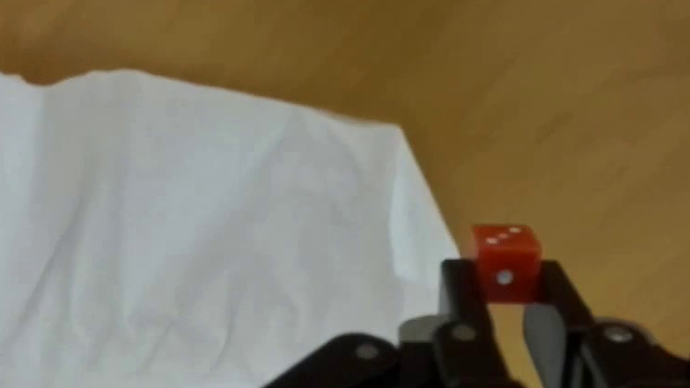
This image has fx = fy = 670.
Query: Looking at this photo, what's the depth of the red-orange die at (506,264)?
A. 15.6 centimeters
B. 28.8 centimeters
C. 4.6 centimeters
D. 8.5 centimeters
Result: A
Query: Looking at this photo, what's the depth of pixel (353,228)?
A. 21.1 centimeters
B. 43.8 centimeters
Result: A
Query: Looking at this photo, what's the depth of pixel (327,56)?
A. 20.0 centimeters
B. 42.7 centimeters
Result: A
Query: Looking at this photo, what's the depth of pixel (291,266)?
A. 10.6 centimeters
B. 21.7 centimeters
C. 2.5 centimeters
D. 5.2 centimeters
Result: B
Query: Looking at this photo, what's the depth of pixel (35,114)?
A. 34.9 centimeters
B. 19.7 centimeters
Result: B
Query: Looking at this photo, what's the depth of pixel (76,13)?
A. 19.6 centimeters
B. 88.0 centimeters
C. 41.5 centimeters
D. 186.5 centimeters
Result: A
